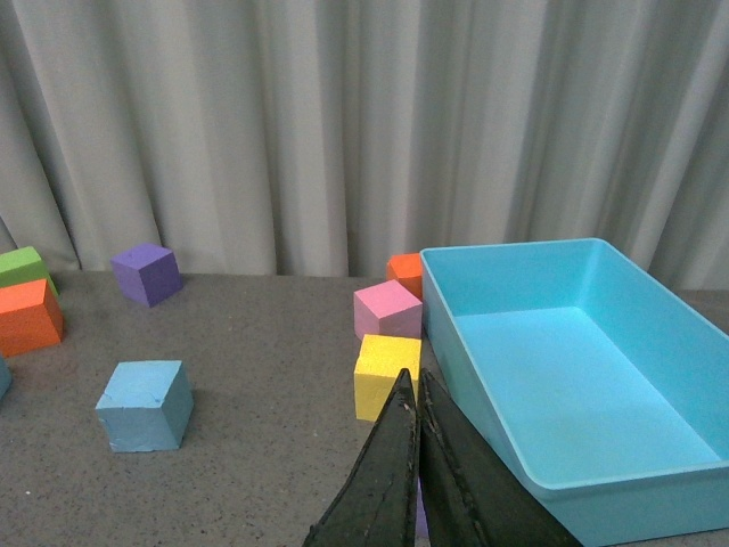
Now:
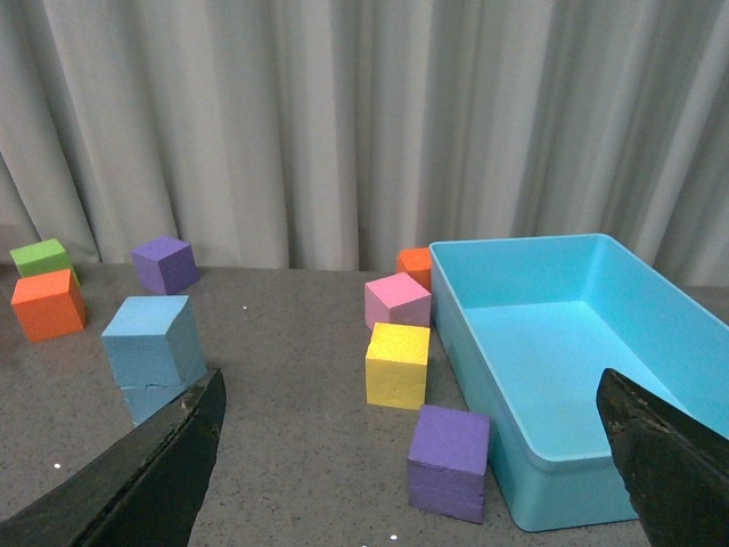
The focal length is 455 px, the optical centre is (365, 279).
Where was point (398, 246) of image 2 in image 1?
[388, 250]
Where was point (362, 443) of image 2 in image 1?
[351, 462]
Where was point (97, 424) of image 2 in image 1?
[72, 445]
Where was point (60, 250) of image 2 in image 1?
[36, 258]
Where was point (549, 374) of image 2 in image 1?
[544, 384]
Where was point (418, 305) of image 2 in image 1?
[409, 315]
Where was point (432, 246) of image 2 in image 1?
[423, 253]
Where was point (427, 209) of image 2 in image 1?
[418, 212]
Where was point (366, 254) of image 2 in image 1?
[355, 258]
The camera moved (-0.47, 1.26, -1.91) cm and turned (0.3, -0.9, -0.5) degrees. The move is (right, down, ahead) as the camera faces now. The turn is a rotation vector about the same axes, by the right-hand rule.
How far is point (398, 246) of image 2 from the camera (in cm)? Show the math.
Match in image 1: (388, 250)
Lens distortion: small
Corrected for the turn = (388, 250) rotated by (-0.3, 0.9, 0.5) degrees = (395, 253)
Shift in y = 253 - 246 = 7 px, too small to triangulate
Depth ~ 72.8 cm
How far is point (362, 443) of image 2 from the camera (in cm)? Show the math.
Match in image 1: (351, 462)
Lens distortion: small
Corrected for the turn = (351, 462) rotated by (-0.3, 0.9, 0.5) degrees = (357, 465)
Shift in y = 465 - 443 = 22 px
Pixels from centre = 465 - 279 = 186 px
Depth = (focal length * move down - pixels from centre * move ahead) / shift = (455 * 1.26 - 186 * (-1.91)) / 22 = (573.3 - (-355.26)) / 22 = 928.56 / 22 = 42.2 cm
